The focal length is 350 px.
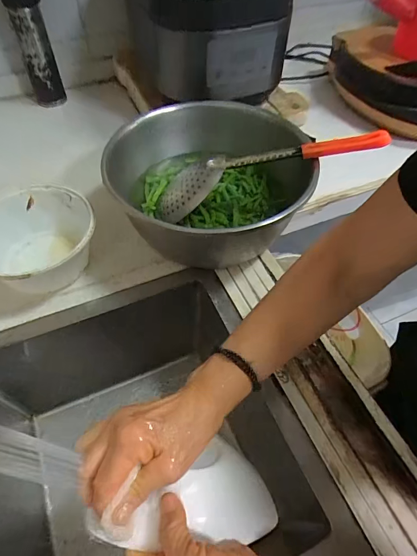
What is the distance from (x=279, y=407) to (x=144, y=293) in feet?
0.766

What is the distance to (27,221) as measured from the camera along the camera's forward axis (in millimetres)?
527

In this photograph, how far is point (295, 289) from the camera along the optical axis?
325 mm

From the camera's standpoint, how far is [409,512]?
345mm

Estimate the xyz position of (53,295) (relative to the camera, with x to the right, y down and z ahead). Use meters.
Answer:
(-0.215, 0.024, 0.482)

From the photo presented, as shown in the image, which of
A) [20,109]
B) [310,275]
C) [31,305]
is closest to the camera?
[310,275]

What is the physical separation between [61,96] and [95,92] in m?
0.099

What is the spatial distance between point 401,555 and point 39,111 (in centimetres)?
94.1

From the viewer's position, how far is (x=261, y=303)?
13.45 inches

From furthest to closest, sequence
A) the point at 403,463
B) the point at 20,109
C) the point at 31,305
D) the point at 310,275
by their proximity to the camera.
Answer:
the point at 20,109
the point at 31,305
the point at 403,463
the point at 310,275

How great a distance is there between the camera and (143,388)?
2.051 ft

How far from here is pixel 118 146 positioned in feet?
1.527

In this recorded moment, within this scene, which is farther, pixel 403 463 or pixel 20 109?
pixel 20 109

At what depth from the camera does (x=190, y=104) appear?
0.547 m

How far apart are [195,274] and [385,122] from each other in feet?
1.871

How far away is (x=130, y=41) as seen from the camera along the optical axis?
722mm

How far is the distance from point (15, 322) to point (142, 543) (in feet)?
1.048

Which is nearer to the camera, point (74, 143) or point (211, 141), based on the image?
point (211, 141)

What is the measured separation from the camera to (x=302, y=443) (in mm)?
383

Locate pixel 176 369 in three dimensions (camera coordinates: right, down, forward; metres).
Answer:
(-0.058, 0.169, 0.641)

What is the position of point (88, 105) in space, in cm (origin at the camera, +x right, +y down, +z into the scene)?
(-26.6, -38.3, 76.9)

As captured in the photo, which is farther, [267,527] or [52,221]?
[52,221]

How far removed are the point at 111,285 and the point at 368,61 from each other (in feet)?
2.329
